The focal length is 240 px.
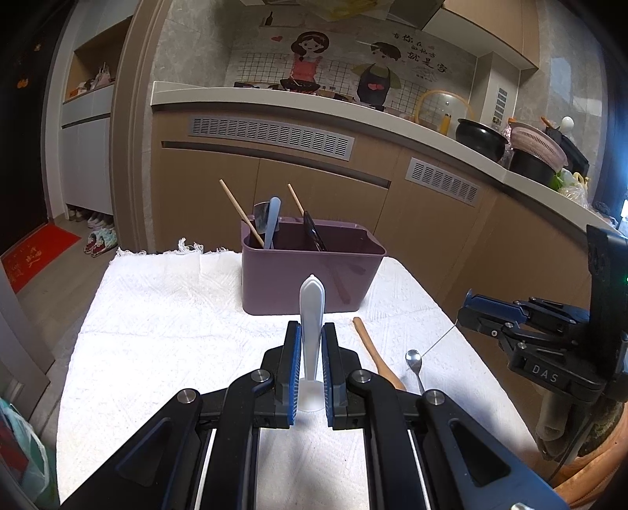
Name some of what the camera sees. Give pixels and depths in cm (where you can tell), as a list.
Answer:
- white plastic spoon (311, 314): 11.2 cm
- purple utensil bin (309, 271)
- small metal spoon (414, 363): 29.9 cm

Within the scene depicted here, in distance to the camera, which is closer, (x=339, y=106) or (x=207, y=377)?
(x=207, y=377)

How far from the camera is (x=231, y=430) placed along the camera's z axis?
50 mm

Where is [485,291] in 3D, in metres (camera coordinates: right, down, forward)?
(0.617, 0.089, 0.702)

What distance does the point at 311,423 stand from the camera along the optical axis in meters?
0.209

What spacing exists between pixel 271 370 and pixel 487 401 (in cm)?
36.1

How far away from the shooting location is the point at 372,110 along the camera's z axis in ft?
1.965

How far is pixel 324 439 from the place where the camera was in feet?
0.642

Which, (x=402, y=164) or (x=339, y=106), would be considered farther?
(x=402, y=164)

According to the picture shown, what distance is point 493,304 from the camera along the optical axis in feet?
0.507

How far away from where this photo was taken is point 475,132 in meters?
0.639

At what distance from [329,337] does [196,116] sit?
92.3 cm

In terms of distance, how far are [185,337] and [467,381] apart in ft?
1.307

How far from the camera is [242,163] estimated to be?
2.505 feet

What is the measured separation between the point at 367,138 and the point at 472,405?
0.738m

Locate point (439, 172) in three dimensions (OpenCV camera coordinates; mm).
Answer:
(425, -317, 684)

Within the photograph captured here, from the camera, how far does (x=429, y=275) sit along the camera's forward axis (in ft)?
2.948

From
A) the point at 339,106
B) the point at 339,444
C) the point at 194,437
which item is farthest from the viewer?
the point at 339,106
